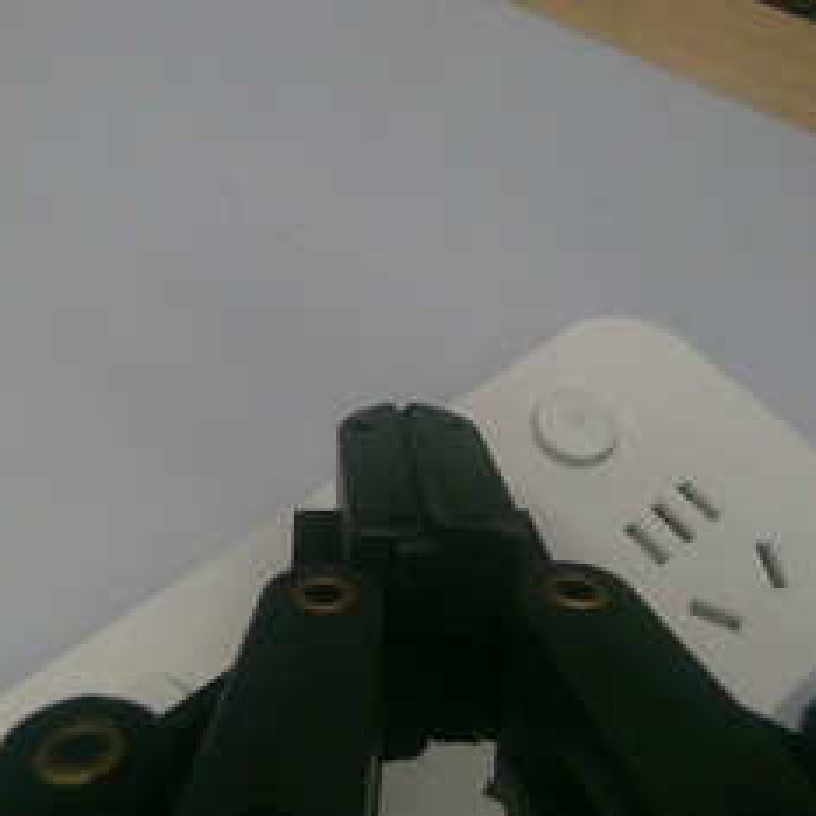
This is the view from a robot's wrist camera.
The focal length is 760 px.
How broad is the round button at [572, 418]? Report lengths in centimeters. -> 1.5cm
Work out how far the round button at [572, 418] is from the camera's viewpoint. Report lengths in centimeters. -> 12.8cm
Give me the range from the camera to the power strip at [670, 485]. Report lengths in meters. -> 0.124m
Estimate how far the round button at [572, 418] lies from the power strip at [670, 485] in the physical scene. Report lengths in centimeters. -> 1.9cm
